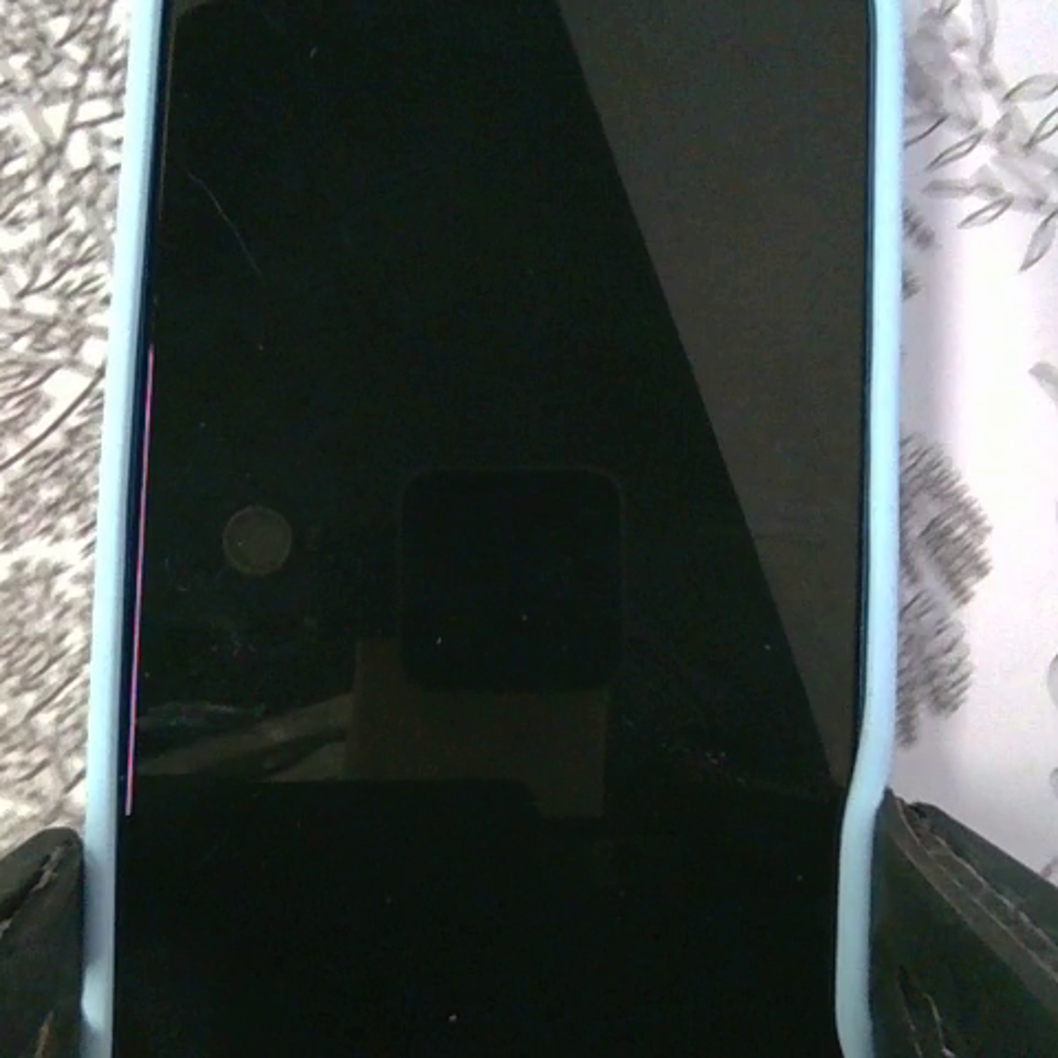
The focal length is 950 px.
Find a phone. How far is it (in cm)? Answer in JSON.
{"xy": [494, 574], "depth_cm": 9.6}
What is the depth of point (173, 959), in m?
0.093
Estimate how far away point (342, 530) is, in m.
0.096
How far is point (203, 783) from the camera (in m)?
0.094
